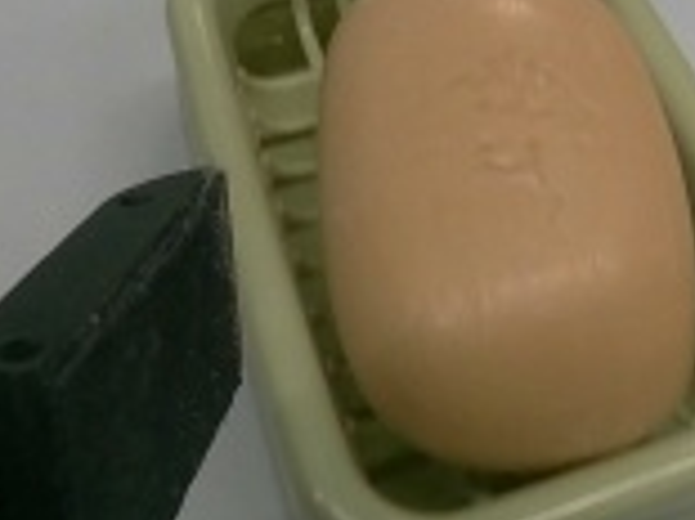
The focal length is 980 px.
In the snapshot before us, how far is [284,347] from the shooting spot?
143 mm

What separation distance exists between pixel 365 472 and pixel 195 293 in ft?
0.205

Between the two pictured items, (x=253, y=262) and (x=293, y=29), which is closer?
(x=253, y=262)

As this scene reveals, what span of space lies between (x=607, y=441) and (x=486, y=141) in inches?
1.81

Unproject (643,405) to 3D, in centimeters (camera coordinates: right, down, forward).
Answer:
(4.2, 2.0, 13.5)

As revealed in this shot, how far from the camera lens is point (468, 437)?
13.4 centimetres

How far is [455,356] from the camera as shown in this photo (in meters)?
0.130

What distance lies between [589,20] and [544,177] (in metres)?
0.035

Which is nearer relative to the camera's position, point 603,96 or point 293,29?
point 603,96

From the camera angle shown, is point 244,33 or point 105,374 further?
point 244,33

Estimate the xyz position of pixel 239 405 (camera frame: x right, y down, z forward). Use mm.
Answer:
(-17, 24, 170)

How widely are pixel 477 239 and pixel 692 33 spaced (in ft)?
0.354

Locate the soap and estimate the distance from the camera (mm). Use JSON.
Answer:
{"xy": [508, 212], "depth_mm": 134}

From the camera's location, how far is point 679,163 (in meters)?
0.162

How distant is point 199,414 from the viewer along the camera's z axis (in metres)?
0.093

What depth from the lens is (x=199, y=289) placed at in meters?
0.092

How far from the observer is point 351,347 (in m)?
0.139

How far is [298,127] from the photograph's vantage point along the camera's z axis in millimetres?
178
